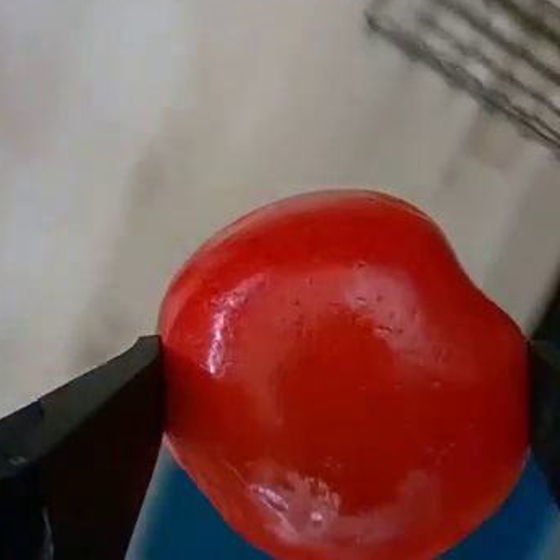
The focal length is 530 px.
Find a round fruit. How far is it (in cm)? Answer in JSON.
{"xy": [343, 371], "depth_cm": 9.0}
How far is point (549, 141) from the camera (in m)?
0.29
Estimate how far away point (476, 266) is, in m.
0.29
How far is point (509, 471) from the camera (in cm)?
9.2
